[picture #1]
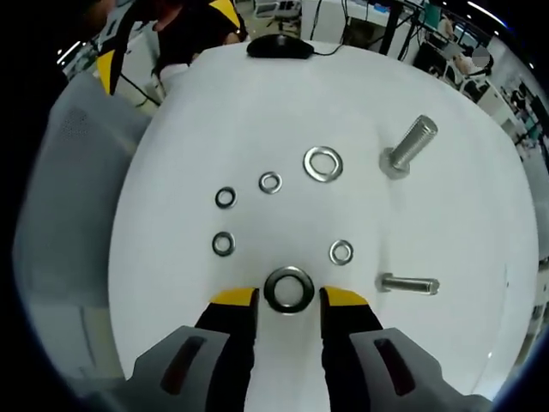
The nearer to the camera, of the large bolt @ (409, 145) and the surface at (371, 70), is the large bolt @ (409, 145).
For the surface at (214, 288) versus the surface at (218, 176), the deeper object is the surface at (218, 176).
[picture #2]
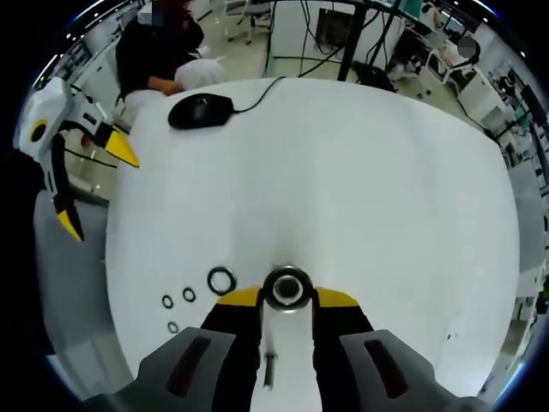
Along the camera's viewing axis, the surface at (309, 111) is 9.4 in out.
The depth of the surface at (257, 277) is 7.4 in.
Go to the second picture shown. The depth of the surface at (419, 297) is 7.0 in.
